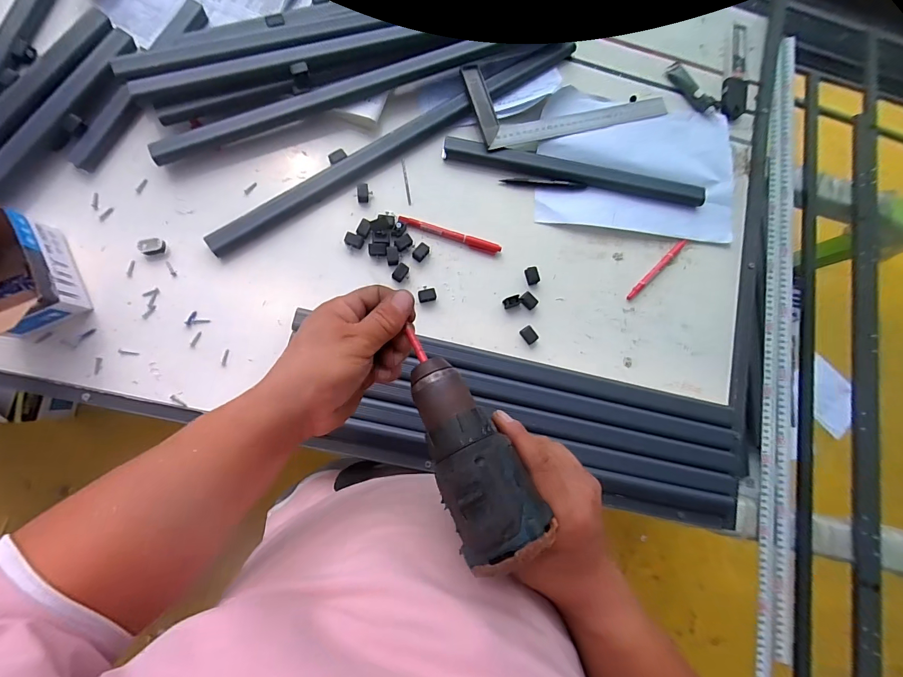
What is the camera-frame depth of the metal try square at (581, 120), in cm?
55.3
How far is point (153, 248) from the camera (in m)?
0.461
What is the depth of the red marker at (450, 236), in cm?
51.5
